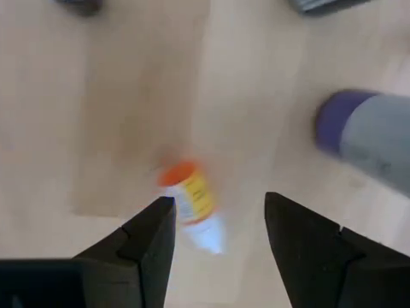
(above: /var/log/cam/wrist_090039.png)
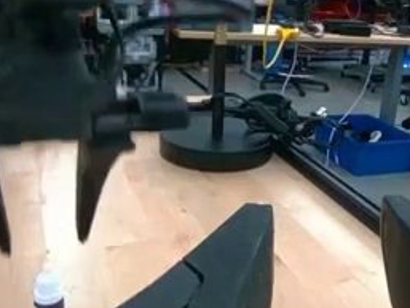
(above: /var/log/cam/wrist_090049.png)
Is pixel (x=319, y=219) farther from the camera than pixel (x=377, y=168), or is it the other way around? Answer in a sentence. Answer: The farther one is pixel (x=377, y=168).
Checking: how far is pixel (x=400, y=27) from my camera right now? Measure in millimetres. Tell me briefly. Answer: Maybe 3086 millimetres.
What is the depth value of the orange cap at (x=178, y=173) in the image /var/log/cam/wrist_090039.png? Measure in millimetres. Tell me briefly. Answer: Around 120 millimetres.
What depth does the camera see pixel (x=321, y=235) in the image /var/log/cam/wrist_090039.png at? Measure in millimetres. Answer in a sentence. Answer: The camera is 71 millimetres from pixel (x=321, y=235) in the image /var/log/cam/wrist_090039.png.
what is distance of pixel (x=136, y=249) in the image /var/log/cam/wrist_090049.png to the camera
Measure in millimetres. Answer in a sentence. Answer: Pixel (x=136, y=249) in the image /var/log/cam/wrist_090049.png sits about 476 millimetres away.
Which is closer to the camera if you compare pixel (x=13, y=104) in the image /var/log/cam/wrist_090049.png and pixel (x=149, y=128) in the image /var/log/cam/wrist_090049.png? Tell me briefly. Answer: Going with pixel (x=13, y=104) in the image /var/log/cam/wrist_090049.png.
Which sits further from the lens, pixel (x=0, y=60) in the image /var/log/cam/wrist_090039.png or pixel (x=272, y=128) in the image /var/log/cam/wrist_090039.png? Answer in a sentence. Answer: Pixel (x=272, y=128) in the image /var/log/cam/wrist_090039.png is the more distant one.
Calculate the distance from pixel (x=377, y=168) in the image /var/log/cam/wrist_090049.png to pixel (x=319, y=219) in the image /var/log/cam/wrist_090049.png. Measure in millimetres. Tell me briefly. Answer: 2356 millimetres
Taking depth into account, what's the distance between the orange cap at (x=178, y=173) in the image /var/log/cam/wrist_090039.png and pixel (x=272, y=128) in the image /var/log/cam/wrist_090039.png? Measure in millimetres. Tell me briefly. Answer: Straight line: 47 millimetres.
